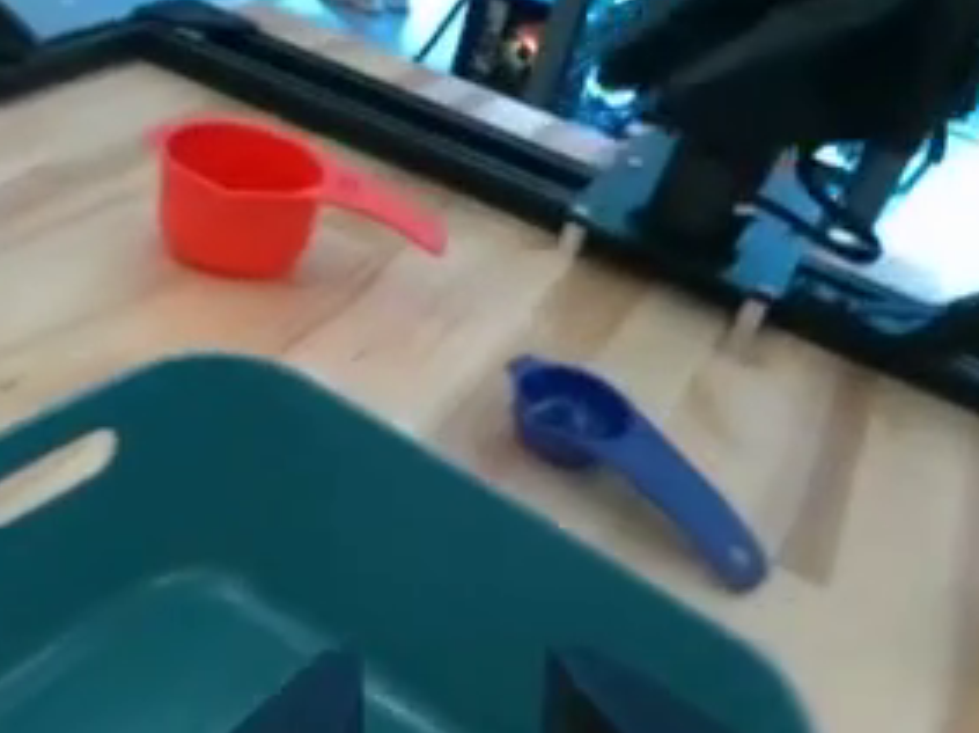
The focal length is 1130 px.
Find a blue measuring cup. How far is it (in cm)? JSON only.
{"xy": [581, 429], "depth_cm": 49.9}
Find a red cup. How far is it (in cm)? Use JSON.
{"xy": [216, 213], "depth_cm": 55.9}
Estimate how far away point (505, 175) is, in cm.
74.8
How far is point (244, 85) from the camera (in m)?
0.791
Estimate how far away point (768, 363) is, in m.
0.673
